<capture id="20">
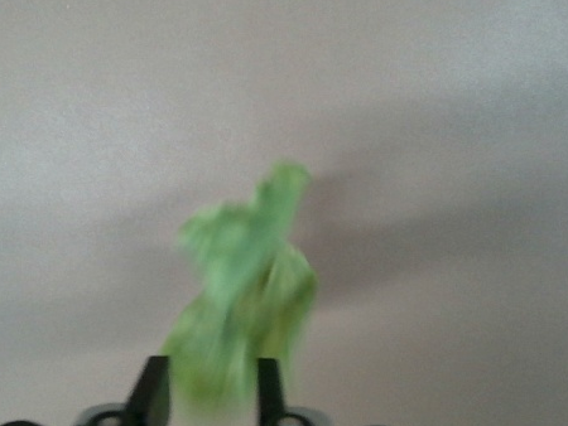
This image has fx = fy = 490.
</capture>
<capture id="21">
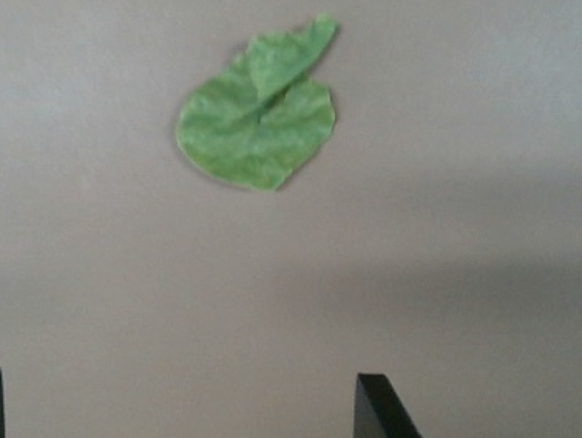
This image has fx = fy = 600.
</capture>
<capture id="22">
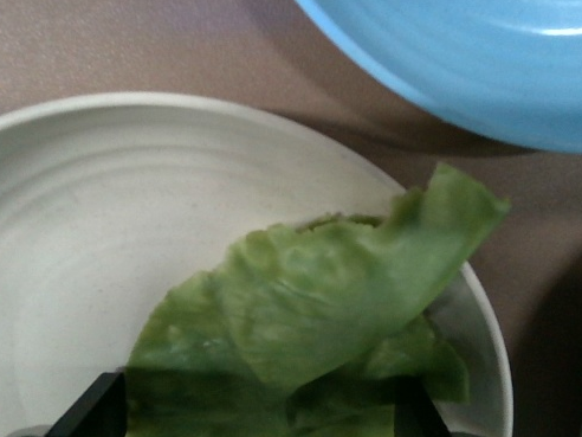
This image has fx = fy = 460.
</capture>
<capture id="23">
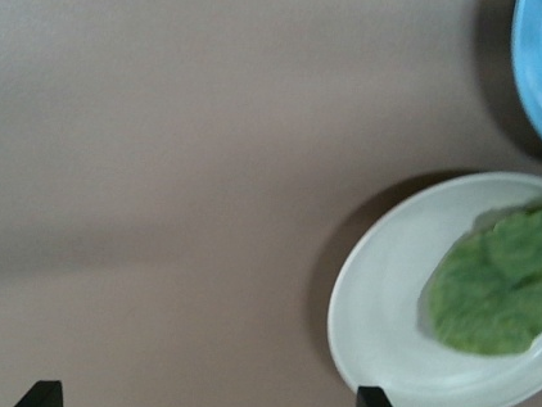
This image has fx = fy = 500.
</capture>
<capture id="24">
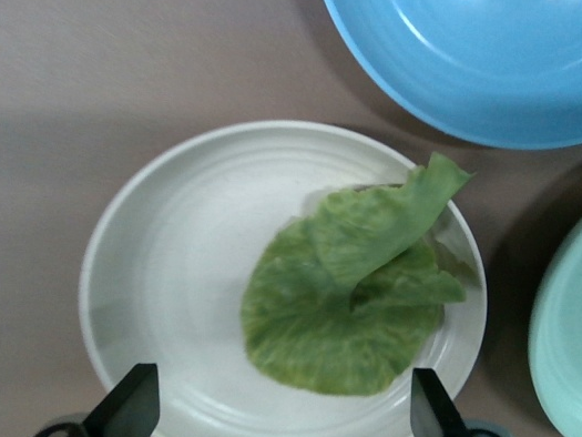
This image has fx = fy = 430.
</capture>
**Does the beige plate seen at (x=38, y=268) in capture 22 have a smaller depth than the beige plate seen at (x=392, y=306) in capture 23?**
Yes

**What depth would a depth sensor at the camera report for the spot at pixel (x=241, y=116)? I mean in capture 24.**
0.204 metres

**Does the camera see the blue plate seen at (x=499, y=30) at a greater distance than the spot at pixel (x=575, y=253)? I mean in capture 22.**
No

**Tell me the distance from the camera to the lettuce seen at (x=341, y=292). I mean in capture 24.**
0.212 metres

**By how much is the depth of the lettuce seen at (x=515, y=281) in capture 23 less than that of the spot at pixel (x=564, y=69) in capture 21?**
0.100 metres

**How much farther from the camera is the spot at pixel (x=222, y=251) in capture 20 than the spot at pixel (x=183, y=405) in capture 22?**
0.099 metres

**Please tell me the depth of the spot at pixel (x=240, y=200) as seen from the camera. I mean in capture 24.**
0.211 metres

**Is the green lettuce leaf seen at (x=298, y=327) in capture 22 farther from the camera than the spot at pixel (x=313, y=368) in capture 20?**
No

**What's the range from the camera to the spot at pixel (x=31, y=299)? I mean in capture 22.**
0.137 metres

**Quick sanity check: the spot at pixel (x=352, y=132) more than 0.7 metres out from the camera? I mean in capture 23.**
No

